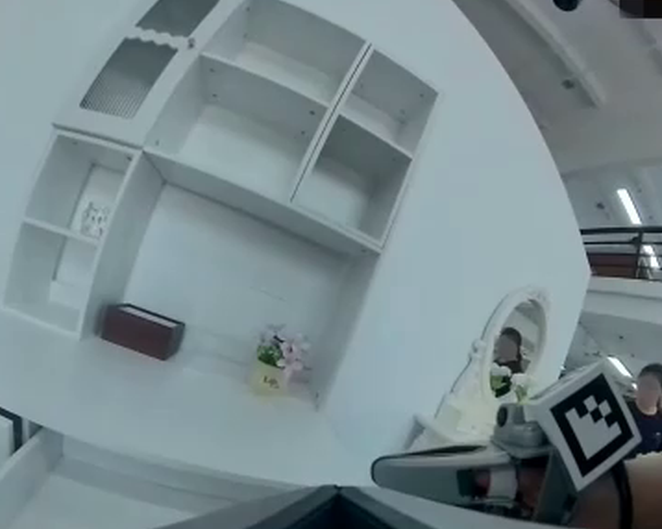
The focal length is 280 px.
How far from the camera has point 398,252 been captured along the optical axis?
3.514 feet

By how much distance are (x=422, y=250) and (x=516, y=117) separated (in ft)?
3.514

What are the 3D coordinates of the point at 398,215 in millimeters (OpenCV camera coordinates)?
(196, -148, 832)

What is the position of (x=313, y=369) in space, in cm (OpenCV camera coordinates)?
(-6.0, 34.5, 88.1)

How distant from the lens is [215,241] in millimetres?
892

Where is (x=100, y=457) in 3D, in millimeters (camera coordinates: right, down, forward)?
(-418, 309, 327)

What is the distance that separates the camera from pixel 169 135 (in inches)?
29.52

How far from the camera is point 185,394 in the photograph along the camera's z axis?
0.524 meters

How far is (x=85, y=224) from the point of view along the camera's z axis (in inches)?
24.20

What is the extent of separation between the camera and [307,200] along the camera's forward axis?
98.7cm

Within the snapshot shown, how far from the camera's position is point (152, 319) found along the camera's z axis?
2.254 ft

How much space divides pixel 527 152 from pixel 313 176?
1249 mm

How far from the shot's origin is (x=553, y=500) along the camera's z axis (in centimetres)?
10.1

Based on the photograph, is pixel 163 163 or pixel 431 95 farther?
pixel 431 95

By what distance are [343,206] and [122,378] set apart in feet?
2.769

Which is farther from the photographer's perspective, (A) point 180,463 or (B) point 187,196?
(B) point 187,196

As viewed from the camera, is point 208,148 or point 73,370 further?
point 208,148

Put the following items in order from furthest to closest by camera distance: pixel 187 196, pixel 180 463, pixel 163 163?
pixel 187 196 → pixel 163 163 → pixel 180 463

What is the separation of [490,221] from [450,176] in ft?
0.979

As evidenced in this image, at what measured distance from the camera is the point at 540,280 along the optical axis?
138.2 centimetres

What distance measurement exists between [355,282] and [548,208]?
136.1 cm

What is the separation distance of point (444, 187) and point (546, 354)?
1.178m

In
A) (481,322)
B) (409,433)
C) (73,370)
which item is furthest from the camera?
(481,322)
